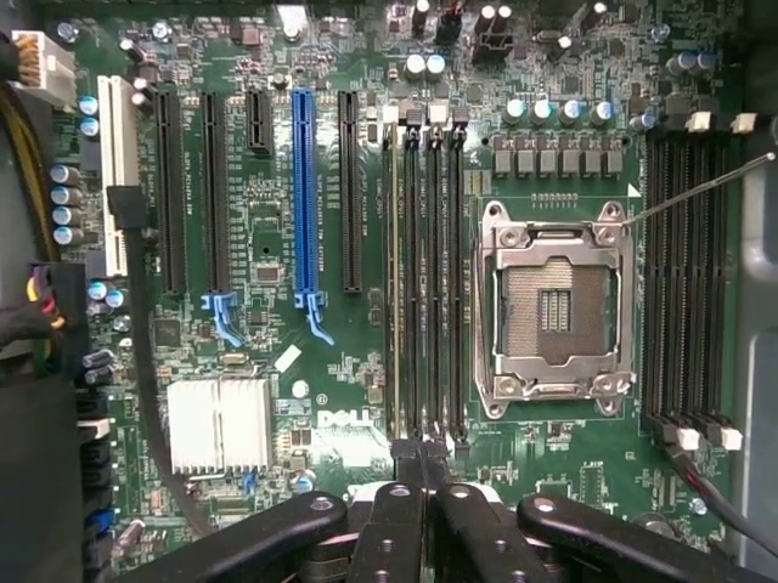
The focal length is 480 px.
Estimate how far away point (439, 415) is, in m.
0.227
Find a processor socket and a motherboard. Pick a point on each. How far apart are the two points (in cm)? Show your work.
Processor socket: pixel (554, 282), depth ≈ 22.5 cm
Motherboard: pixel (393, 188), depth ≈ 22.0 cm
Gap across the image ≈ 8.7 cm
Depth gap = 22.5 − 22.0 = 0.5 cm
Total distance = √(gap across the image² + depth gap²) = √(8.7² + 0.5²) = 8.7 cm
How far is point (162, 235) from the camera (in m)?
0.215
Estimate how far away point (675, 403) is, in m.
0.229
